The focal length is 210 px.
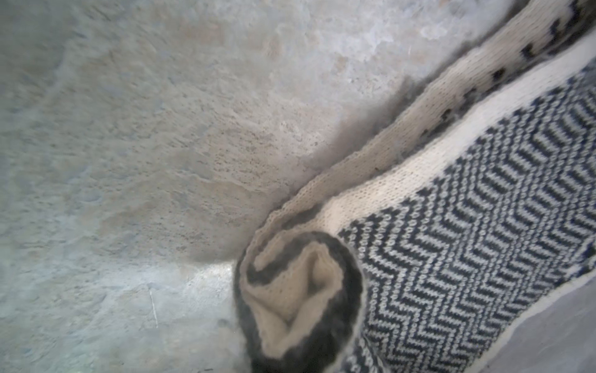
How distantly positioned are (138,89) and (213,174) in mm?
42

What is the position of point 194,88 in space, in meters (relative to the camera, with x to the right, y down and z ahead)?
(-0.041, -0.041, 0.087)

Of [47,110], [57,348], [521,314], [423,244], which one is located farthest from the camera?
[521,314]

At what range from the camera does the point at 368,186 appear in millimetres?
119

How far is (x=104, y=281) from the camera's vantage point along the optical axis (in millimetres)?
97

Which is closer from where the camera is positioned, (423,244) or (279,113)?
(279,113)

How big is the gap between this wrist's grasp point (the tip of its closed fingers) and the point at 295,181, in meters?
0.058

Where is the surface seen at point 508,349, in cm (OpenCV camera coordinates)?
(22.2, 14.9, 21.2)

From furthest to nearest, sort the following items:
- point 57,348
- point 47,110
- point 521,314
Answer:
point 521,314 → point 57,348 → point 47,110

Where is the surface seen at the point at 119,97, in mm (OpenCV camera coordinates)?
(-67, -35, 81)

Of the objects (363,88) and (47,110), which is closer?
(47,110)

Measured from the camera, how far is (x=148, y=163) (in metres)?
0.090

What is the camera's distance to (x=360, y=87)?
0.107 meters

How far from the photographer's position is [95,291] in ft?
0.318

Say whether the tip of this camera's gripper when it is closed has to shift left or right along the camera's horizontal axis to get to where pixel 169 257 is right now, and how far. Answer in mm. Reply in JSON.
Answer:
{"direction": "left", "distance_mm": 60}

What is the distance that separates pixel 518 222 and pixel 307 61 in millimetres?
209

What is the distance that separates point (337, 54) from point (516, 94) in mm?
125

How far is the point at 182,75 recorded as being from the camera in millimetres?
85

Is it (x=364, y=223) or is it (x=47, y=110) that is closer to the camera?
(x=47, y=110)

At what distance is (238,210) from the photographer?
0.106 m

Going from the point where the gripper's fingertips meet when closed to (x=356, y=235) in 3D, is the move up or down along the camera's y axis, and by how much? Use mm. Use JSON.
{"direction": "up", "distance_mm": 26}

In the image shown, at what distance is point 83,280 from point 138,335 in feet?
0.125

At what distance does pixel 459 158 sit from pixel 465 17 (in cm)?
7.2

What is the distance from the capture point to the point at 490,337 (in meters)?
0.203

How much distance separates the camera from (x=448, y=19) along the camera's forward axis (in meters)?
0.110

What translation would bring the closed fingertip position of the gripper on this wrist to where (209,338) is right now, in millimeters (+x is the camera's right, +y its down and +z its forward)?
(-47, 29, 26)

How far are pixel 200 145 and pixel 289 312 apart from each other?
75mm
